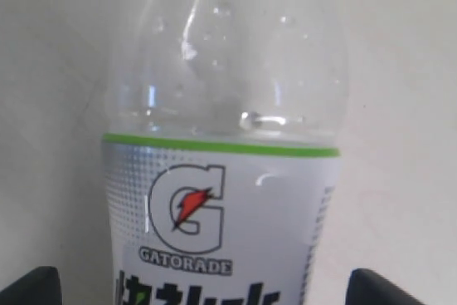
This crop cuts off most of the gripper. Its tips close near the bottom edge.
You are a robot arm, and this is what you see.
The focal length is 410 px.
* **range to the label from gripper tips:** 0.032 m
